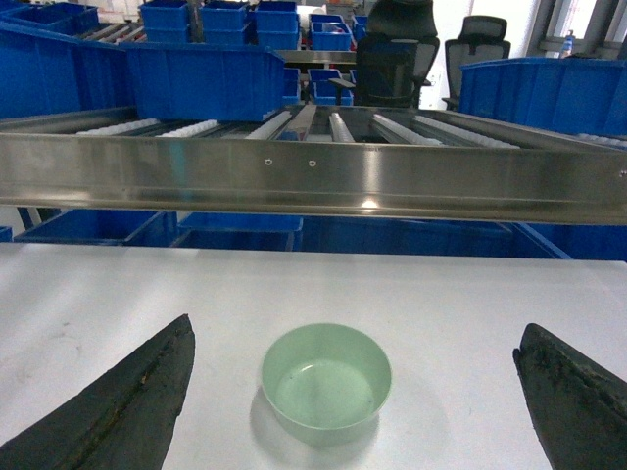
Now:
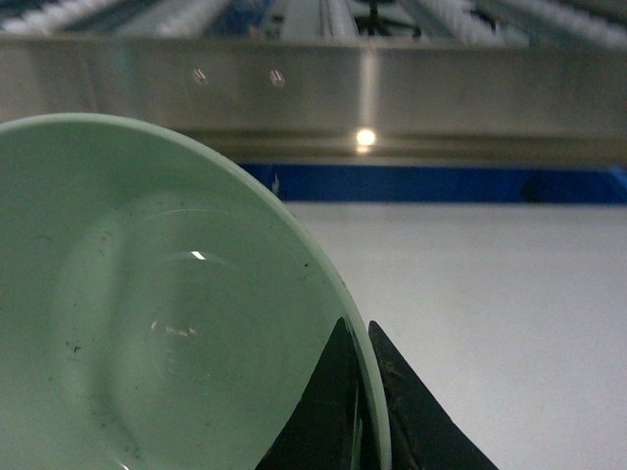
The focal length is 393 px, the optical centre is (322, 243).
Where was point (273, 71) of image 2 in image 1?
[311, 160]
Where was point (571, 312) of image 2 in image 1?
[524, 321]
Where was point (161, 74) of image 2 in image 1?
[244, 161]
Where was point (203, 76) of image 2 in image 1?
[270, 162]
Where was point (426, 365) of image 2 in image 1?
[419, 350]
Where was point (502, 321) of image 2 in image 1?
[473, 326]
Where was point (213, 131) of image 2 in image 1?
[270, 197]
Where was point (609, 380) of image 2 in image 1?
hidden
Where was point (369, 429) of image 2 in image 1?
on the gripper
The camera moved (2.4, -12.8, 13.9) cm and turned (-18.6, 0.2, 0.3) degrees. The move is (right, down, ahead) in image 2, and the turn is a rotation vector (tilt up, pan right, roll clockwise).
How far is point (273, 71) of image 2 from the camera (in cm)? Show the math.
Match in image 1: (311, 160)
Lens distortion: small
Without the rotation = (311, 160) rotated by (18.6, -0.2, -0.3) degrees = (307, 11)
Disparity in y = 11 - 71 = -60 px
Pixels from centre = 11 - 243 = -232 px
Depth = (focal length * move down - pixels from centre * move ahead) / disparity = (393 * (-12.8) - (-232) * 13.9) / (-60) = (-5030.4 - (-3224.8)) / (-60) = -1805.6 / (-60) = 30.1 cm
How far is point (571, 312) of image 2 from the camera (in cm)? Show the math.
Match in image 1: (524, 321)
Lens distortion: small
Without the rotation = (524, 321) rotated by (18.6, -0.2, -0.3) degrees = (520, 191)
Disparity in y = 191 - 312 = -121 px
Pixels from centre = 191 - 243 = -52 px
Depth = (focal length * move down - pixels from centre * move ahead) / disparity = (393 * (-12.8) - (-52) * 13.9) / (-121) = (-5030.4 - (-722.8)) / (-121) = -4307.6 / (-121) = 35.6 cm
